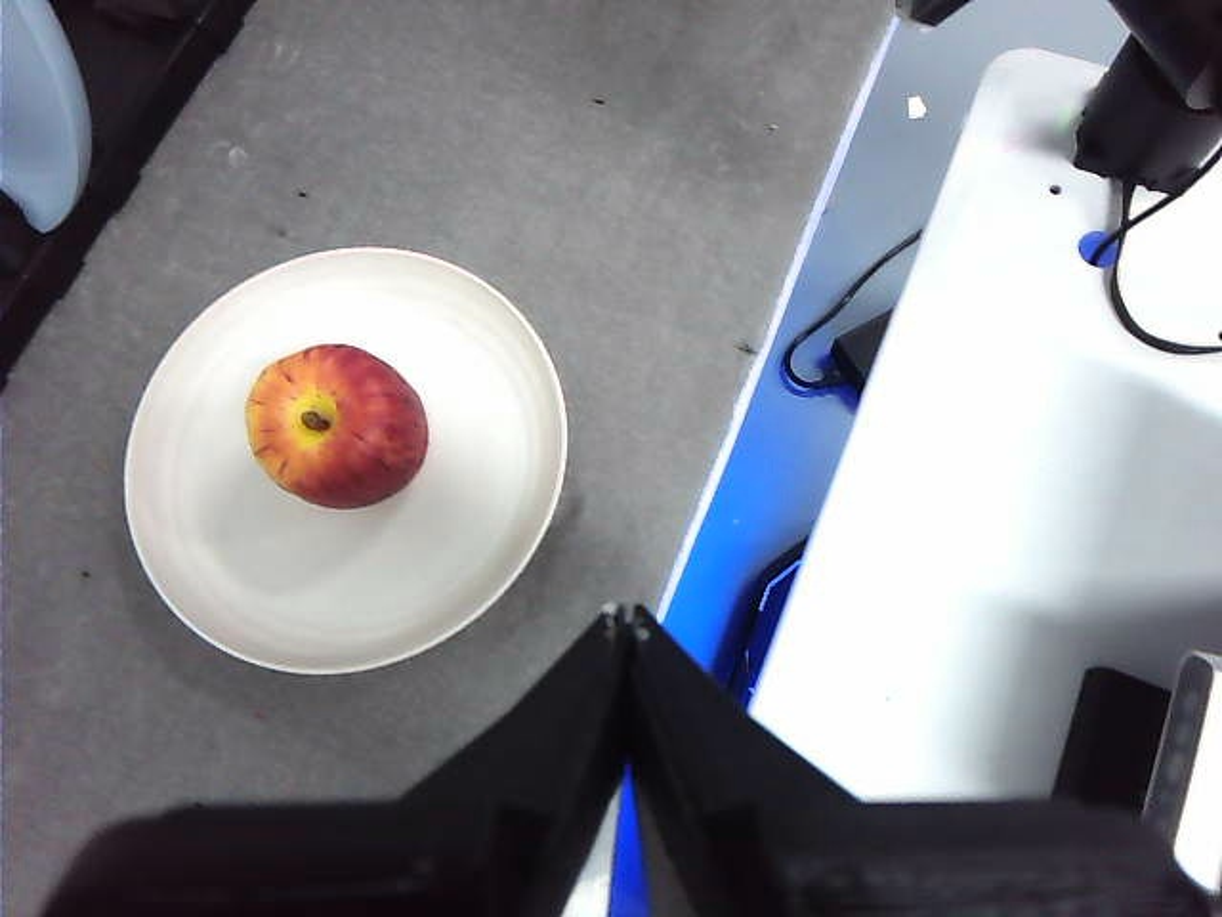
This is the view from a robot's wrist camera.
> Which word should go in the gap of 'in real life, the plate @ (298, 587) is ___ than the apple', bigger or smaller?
Bigger.
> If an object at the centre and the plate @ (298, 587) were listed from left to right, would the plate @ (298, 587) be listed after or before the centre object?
Before.
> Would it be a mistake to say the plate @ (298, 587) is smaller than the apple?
Yes.
